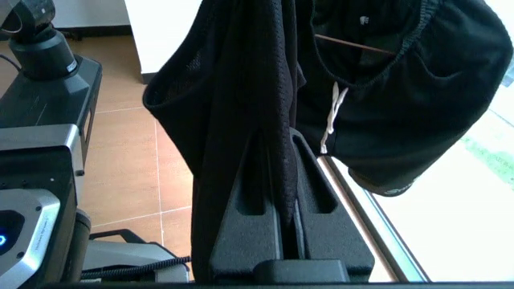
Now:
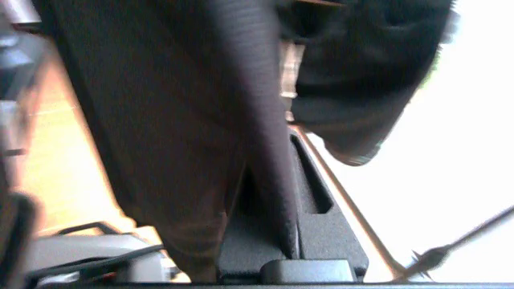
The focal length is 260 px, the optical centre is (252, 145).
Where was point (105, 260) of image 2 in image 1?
[131, 269]
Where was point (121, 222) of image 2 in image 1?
[143, 229]
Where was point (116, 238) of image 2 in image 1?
[142, 247]
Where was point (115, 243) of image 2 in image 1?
[140, 252]
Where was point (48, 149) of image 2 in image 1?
hidden
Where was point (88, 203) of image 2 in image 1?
[112, 207]
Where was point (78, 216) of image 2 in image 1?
[102, 220]
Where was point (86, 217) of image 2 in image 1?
[109, 222]
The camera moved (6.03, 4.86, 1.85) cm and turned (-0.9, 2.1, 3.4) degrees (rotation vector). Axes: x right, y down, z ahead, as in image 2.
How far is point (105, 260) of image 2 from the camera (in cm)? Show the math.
Match in image 1: (131, 269)
Lens distortion: small
Without the rotation = (131, 269) rotated by (0.9, -2.1, -3.4) degrees = (128, 273)
Disparity in x = 128 - 105 = 23 px
Pixels from centre = 128 - 252 = -124 px
Depth = (focal length × move right - pixels from centre × move ahead) / disparity = (260 × 6.03 - (-124) × 1.85) / 23 = (1567.8 - (-229.4)) / 23 = 1797.2 / 23 = 78.1 cm
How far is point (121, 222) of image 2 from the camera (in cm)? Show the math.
Match in image 1: (143, 229)
Lens distortion: small
Without the rotation = (143, 229) rotated by (0.9, -2.1, -3.4) degrees = (137, 232)
Disparity in x = 137 - 121 = 16 px
Pixels from centre = 137 - 252 = -115 px
Depth = (focal length × move right - pixels from centre × move ahead) / disparity = (260 × 6.03 - (-115) × 1.85) / 16 = (1567.8 - (-212.75)) / 16 = 1780.55 / 16 = 111.3 cm
